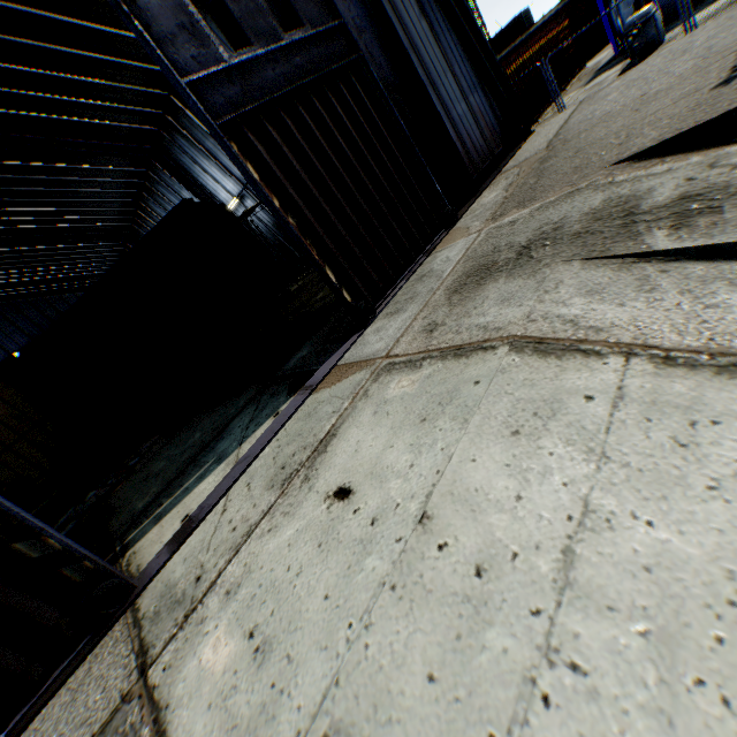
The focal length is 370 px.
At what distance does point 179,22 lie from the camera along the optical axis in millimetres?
6004

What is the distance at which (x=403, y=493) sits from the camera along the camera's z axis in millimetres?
3301

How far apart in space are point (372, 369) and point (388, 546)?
3228mm

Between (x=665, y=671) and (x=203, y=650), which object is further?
(x=203, y=650)

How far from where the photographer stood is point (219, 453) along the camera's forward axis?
7312 millimetres

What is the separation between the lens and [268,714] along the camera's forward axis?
248 centimetres

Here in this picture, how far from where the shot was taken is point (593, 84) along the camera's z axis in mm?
16109

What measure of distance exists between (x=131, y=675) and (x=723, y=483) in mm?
5371

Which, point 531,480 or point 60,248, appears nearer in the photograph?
point 531,480

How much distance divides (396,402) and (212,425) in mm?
6453

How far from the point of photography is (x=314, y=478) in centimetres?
441

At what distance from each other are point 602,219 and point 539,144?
7.72 metres

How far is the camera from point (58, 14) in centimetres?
1307

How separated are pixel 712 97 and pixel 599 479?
708cm

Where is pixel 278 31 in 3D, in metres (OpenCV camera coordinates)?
(-1.75, -6.53, 7.14)

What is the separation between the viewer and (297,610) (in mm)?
3014

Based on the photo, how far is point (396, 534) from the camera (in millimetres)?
2986

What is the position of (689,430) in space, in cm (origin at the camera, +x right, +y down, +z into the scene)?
(235, 45, 270)

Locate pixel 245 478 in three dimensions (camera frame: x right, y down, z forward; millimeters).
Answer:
(-1871, 1678, 5621)

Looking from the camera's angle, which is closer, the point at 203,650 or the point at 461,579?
the point at 461,579

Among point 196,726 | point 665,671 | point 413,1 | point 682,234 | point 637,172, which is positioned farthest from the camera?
point 413,1

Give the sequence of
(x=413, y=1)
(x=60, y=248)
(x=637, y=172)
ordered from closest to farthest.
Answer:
(x=637, y=172) → (x=413, y=1) → (x=60, y=248)

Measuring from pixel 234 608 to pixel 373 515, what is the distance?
1.65 meters
